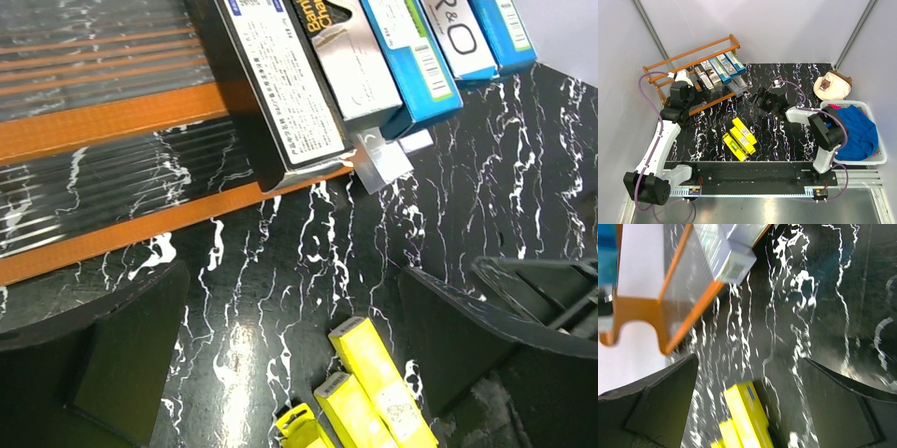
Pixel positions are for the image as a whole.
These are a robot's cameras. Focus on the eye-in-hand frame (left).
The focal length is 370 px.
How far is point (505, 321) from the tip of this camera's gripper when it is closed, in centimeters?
8.0

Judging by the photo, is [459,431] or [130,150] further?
[130,150]

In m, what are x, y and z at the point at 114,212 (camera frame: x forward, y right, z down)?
(0.346, -0.177, -0.014)

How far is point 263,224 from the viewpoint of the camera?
39.6 centimetres

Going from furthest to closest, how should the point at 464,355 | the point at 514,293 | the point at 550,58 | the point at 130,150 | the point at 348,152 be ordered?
the point at 550,58 > the point at 130,150 > the point at 514,293 > the point at 348,152 > the point at 464,355

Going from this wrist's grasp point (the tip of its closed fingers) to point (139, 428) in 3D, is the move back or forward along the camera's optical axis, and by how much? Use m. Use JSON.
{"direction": "back", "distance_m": 0.046}

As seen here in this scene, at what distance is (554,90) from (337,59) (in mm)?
587

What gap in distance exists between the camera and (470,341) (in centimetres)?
9.0

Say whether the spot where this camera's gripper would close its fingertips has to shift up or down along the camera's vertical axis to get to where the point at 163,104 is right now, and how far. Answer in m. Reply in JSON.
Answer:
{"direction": "up", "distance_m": 0.095}

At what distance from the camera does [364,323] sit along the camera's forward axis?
38.0 cm

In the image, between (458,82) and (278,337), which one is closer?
(458,82)

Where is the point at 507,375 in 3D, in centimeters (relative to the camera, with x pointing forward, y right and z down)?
(7.5, 4.3, 3.1)

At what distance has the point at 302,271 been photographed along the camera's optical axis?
40.2 centimetres

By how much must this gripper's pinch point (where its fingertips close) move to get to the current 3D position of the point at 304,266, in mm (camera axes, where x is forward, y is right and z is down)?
(254, 6, 24)

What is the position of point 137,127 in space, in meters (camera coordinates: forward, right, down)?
(0.214, -0.096, -0.059)

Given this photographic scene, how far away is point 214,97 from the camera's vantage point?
0.234 m

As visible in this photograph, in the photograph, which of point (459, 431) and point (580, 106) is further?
point (580, 106)

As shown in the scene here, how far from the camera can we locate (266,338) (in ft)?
1.230

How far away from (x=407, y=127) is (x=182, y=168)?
9.15 inches

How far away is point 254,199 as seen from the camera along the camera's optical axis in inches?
14.75

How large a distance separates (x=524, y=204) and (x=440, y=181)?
0.507ft

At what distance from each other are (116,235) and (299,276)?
0.185m

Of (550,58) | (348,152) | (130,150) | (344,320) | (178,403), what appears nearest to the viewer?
(348,152)

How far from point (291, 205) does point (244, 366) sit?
0.177 meters

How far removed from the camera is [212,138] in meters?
0.392

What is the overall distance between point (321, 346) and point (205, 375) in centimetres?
12.3

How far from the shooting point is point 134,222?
12.98 inches
